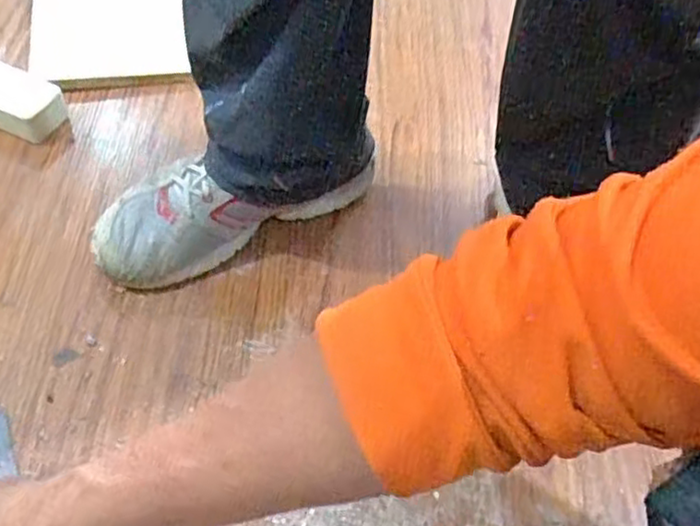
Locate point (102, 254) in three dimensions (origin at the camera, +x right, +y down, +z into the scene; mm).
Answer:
(-224, -8, 632)

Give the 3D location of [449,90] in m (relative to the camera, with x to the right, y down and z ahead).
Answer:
(0.120, -0.207, 0.847)

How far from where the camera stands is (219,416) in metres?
0.32

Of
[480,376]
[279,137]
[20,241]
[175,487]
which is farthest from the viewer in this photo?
[20,241]

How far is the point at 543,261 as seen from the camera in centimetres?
26.7

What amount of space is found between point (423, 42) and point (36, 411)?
2.066ft

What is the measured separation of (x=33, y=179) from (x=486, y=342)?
59.3 centimetres

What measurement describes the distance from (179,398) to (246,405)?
0.961 feet

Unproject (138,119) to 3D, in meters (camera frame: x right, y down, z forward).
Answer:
(-0.233, -0.158, 0.769)

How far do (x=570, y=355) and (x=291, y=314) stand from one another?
1.365ft

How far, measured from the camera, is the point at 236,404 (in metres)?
0.32

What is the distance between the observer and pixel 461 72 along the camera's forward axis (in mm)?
878

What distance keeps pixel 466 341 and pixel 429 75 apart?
0.64m

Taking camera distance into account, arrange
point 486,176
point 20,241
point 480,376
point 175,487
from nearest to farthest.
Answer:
1. point 480,376
2. point 175,487
3. point 20,241
4. point 486,176

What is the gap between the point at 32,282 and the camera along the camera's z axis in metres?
0.65

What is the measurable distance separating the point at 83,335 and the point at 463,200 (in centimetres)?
40.8

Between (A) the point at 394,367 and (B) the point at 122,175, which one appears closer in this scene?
(A) the point at 394,367

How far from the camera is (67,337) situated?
617 mm

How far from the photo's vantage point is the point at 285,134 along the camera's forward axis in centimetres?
57.6

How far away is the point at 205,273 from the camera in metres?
0.66

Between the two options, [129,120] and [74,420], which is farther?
[129,120]

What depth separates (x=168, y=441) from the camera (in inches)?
13.04

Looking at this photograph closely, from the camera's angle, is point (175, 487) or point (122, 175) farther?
point (122, 175)
